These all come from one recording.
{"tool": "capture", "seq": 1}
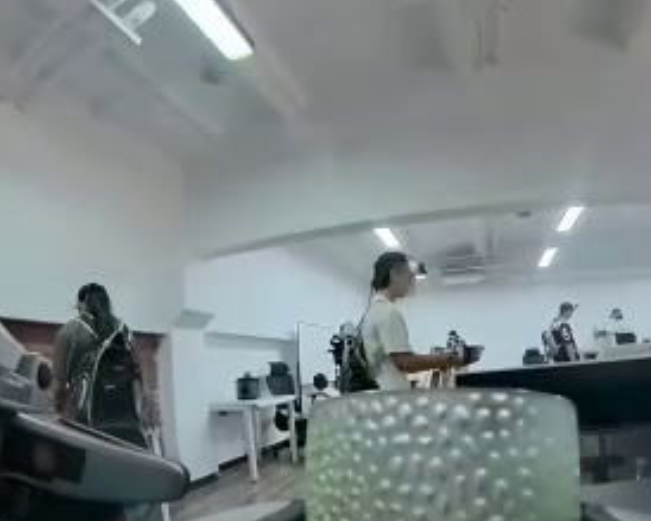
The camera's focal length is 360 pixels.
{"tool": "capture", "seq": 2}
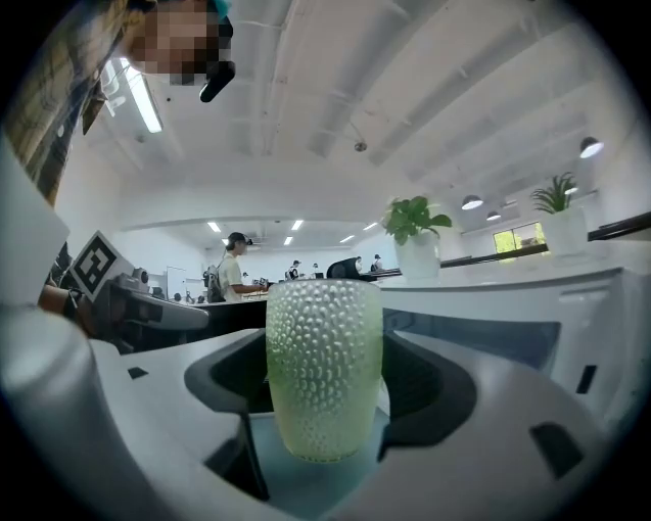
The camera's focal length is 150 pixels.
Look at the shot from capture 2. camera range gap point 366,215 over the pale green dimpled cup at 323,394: 3.3 meters
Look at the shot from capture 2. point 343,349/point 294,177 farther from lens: point 294,177
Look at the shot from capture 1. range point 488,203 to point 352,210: 1.1 meters
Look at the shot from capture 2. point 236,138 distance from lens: 1.9 meters
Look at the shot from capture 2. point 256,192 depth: 2.4 meters
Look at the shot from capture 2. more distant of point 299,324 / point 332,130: point 332,130
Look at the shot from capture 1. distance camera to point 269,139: 3.4 meters
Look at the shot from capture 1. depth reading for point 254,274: 4.4 meters
